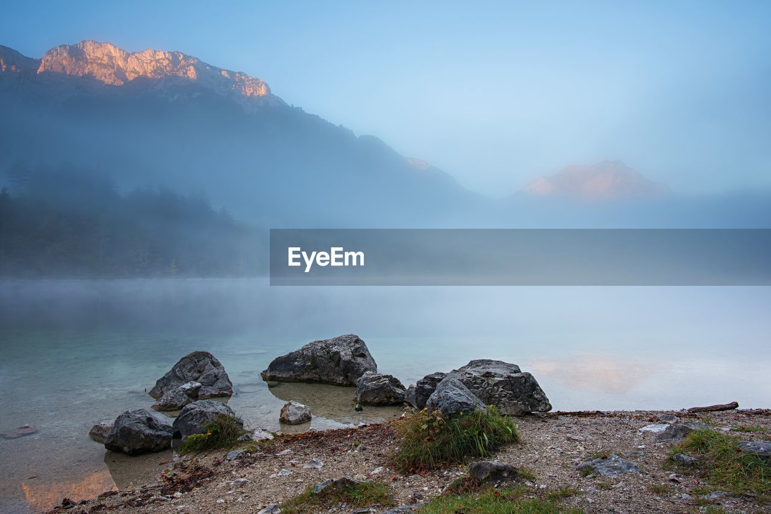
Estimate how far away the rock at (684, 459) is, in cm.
564.6
